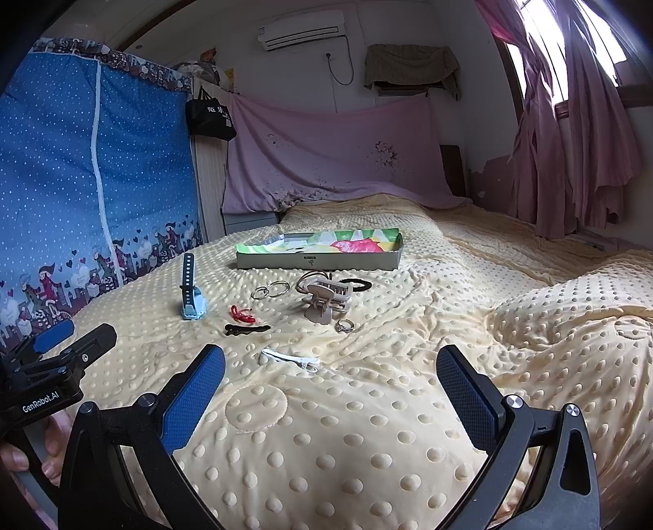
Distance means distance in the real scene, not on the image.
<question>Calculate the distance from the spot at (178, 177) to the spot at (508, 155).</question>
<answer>approximately 187.7 cm</answer>
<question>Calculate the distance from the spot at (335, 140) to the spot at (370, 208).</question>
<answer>approximately 83.0 cm</answer>
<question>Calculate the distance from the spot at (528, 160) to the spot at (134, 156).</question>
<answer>approximately 179.2 cm</answer>
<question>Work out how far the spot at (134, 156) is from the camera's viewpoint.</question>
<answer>approximately 82.1 cm</answer>
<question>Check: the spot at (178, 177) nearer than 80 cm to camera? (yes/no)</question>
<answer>no</answer>
